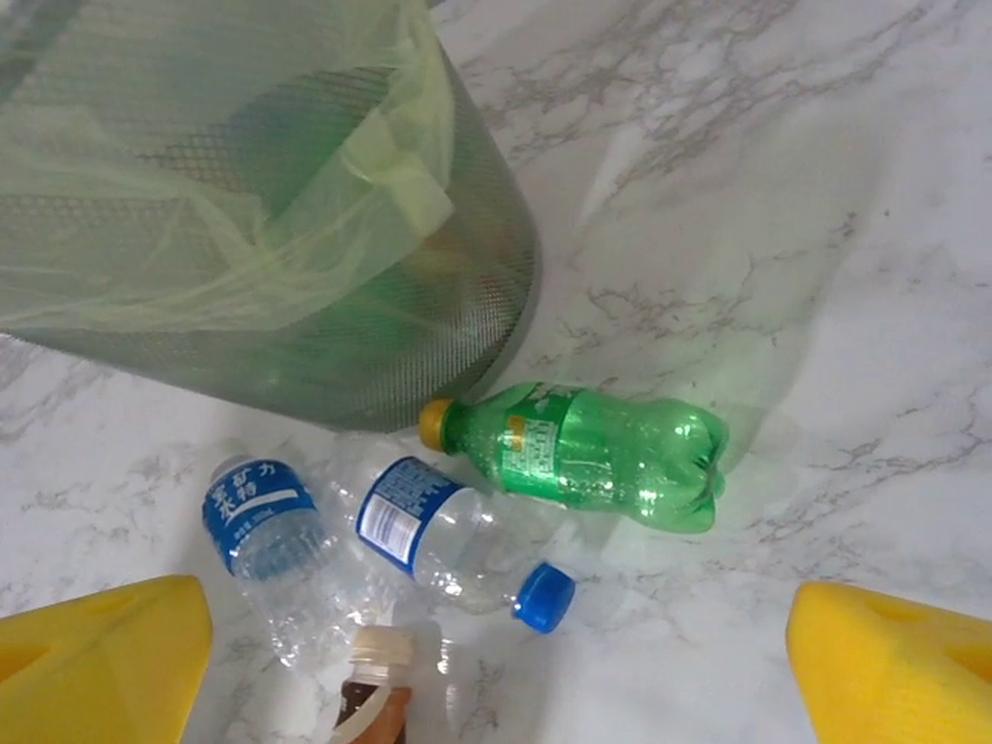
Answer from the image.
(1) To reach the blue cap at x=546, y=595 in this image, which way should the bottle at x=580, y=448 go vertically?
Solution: down
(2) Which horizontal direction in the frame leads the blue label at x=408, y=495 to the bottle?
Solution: right
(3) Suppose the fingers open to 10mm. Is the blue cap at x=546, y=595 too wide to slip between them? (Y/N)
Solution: Y.
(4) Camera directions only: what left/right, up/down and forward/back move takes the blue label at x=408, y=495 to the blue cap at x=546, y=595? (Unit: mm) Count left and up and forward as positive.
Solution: -69, -43, -27
